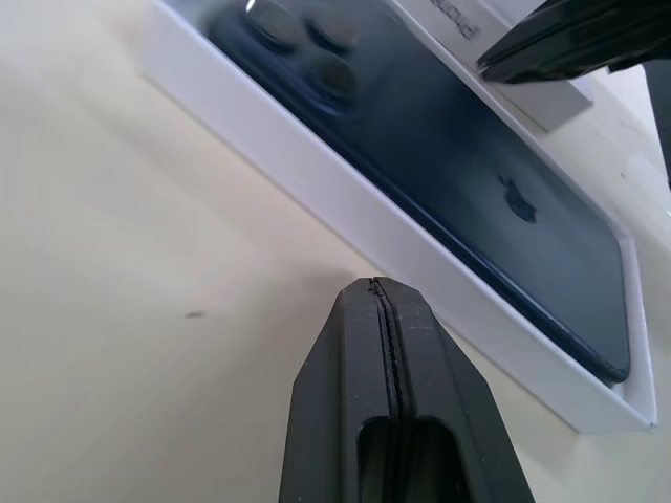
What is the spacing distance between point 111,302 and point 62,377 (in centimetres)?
1.5

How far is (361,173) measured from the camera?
0.326 feet

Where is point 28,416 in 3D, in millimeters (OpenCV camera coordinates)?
(-48, 26, 63)

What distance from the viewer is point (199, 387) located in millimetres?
77

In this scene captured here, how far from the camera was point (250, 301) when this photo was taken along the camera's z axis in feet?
0.30

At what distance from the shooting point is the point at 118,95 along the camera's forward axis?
9.7 cm

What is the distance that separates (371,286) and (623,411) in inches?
3.27

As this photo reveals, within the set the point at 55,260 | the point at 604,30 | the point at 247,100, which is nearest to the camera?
the point at 55,260

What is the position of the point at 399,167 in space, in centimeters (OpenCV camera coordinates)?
(1.6, -2.2, 10.5)

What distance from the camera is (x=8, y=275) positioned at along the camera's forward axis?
69 mm

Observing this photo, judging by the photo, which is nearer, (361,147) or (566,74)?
(361,147)

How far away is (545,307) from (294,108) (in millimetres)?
84

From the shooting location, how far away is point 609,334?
0.411 feet

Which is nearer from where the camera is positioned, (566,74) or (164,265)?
(164,265)

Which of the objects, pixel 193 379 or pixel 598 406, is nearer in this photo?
pixel 193 379

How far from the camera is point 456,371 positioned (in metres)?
0.07

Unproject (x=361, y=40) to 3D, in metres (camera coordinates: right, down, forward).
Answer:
(0.008, -0.063, 0.121)

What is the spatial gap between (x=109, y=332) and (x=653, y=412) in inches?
5.52

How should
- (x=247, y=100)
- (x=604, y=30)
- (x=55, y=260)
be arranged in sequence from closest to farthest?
(x=55, y=260)
(x=247, y=100)
(x=604, y=30)

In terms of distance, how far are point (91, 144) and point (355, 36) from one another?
0.256 ft

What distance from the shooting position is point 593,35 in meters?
0.14

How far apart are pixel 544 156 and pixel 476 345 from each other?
93 millimetres

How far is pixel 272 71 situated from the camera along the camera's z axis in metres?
0.10
